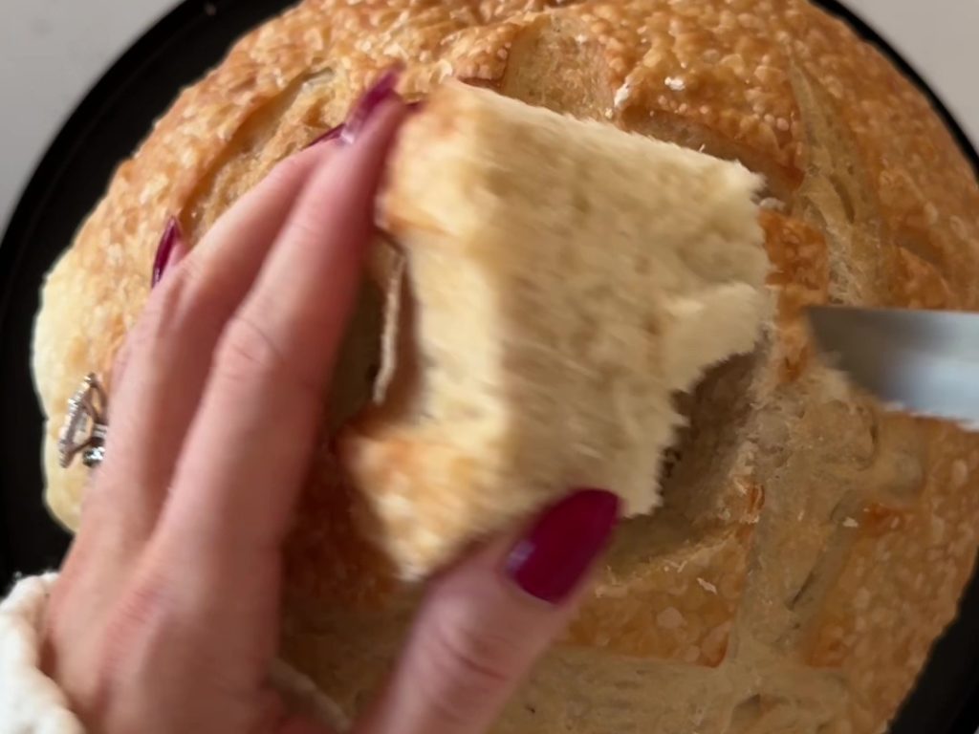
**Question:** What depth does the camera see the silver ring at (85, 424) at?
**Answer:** 29.8 centimeters

